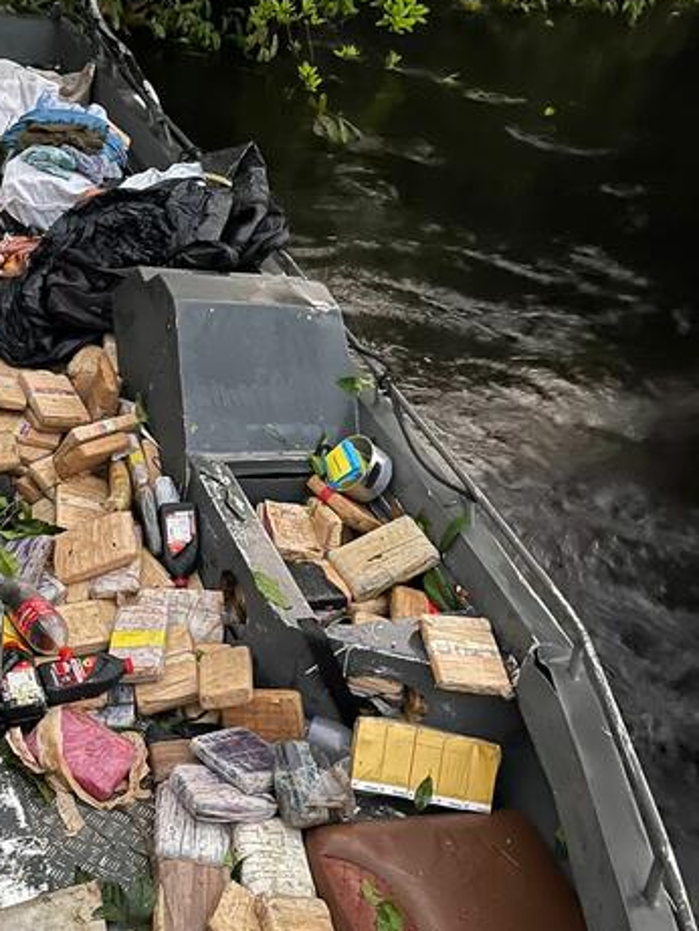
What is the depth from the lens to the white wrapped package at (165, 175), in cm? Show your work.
Opposite edges: (117, 188), (202, 169)
Actual size parallel to the image plane ≈ 34.3 cm
Size in the image = √((202 − 117)² + (188 − 169)²) = 87 px
Focal length ≈ 1200 px
Depth = focal length × actual size / size in the image = 1200 × 34.3 / 87 = 473.1 cm
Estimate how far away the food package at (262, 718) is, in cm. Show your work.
Opposite edges: (219, 715), (305, 717)
Actual size parallel to the image plane ≈ 23.1 cm
Size in the image = √((305 − 219)² + (717 − 715)²) = 86 px
Depth = focal length × actual size / size in the image = 1200 × 23.1 / 86 = 322.3 cm
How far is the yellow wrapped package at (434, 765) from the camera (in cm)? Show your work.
Opposite edges: (351, 751), (497, 779)
Actual size parallel to the image plane ≈ 38.6 cm
Size in the image = √((497 − 351)² + (779 − 751)²) = 149 px
Depth = focal length × actual size / size in the image = 1200 × 38.6 / 149 = 310.9 cm
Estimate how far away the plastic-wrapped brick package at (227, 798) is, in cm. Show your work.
Opposite edges: (171, 772), (271, 818)
Actual size parallel to the image plane ≈ 27.6 cm
Size in the image = √((271 − 171)² + (818 − 772)²) = 110 px
Depth = focal length × actual size / size in the image = 1200 × 27.6 / 110 = 301.1 cm
